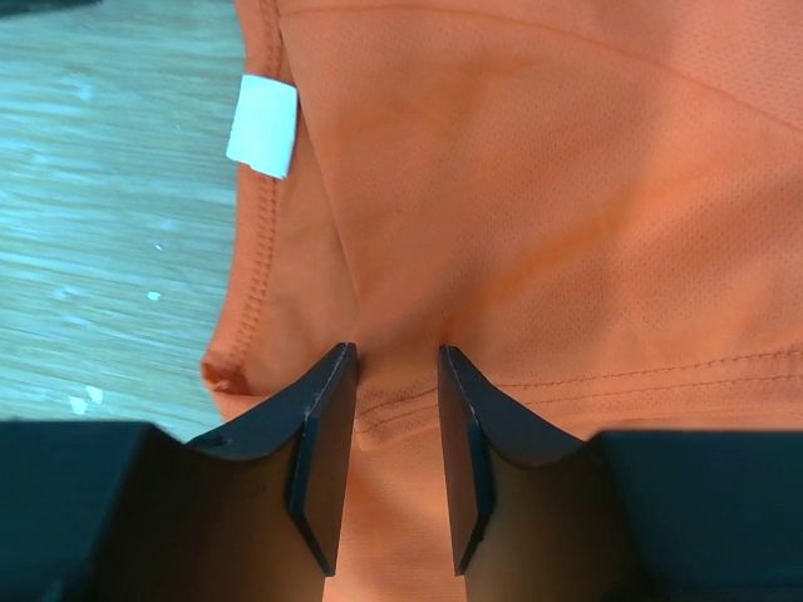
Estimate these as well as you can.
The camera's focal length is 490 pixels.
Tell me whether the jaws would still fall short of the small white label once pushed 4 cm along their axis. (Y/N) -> Y
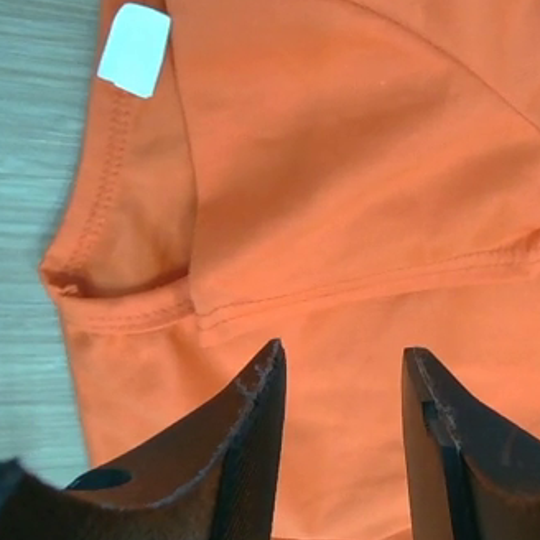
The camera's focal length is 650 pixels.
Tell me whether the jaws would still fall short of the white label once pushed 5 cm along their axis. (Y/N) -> Y
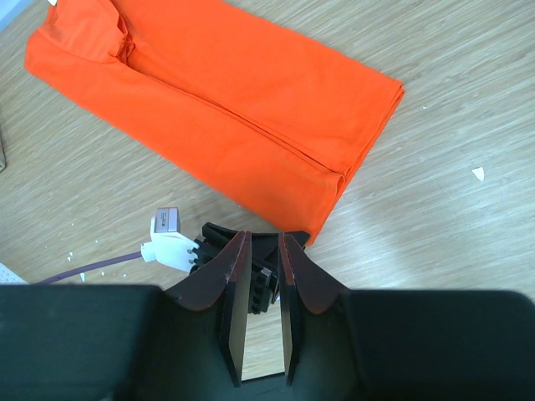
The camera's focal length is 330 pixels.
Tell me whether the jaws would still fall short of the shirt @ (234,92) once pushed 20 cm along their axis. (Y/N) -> Y
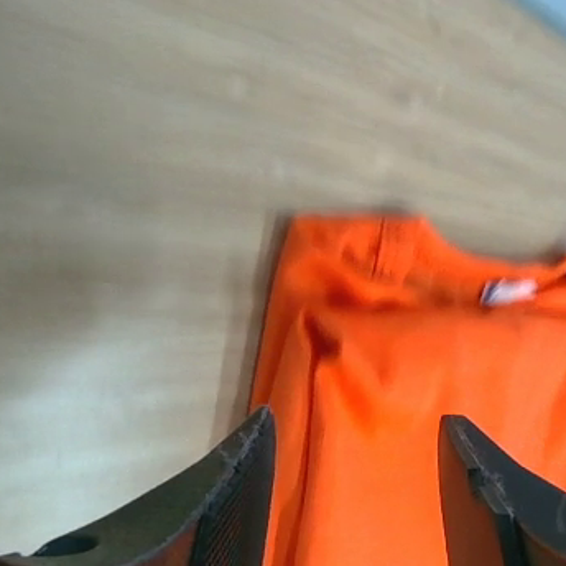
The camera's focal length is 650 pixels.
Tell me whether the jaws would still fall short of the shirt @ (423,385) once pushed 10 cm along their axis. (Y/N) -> N
